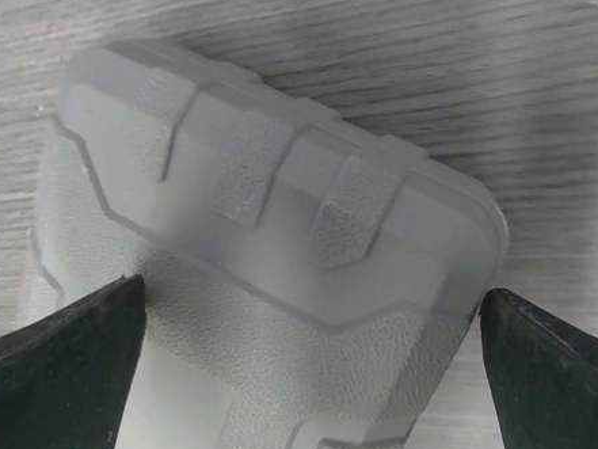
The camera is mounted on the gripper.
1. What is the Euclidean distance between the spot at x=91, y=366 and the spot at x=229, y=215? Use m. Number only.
0.045
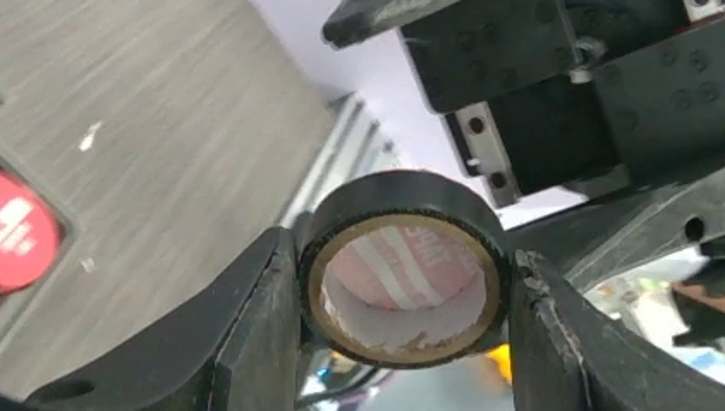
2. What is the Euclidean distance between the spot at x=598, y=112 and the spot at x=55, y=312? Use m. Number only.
0.335
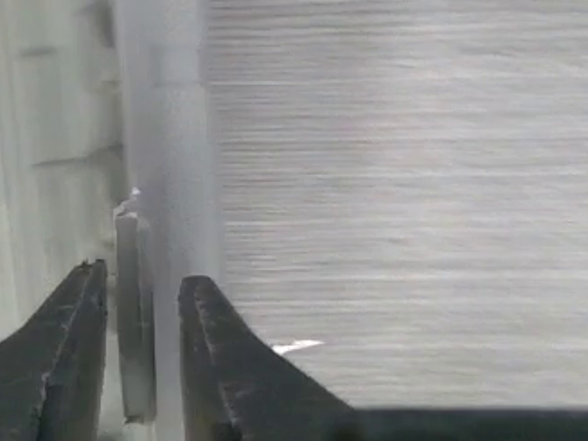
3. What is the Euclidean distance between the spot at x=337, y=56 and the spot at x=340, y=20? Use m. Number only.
0.013
